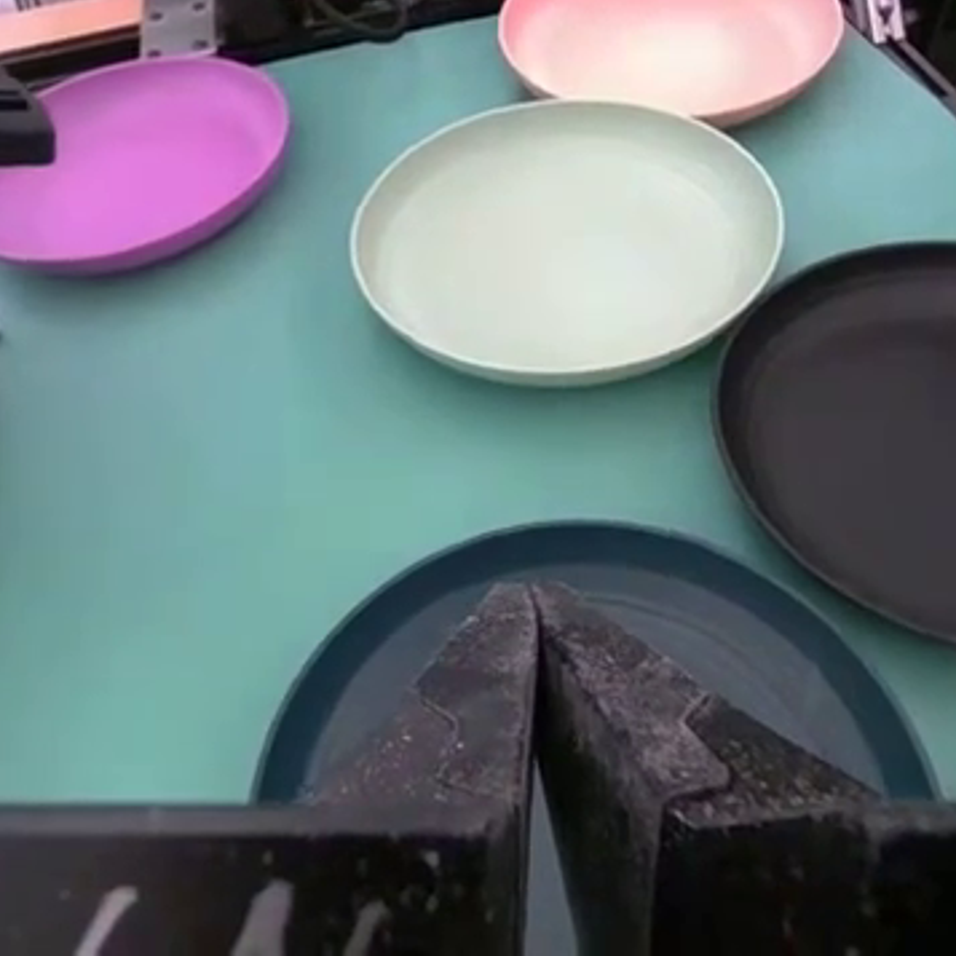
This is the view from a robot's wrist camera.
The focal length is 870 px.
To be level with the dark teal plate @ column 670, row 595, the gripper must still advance 6.7 in.
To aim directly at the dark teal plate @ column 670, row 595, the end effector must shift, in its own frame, down.
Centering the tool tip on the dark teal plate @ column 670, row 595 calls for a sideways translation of 2.4 in right.
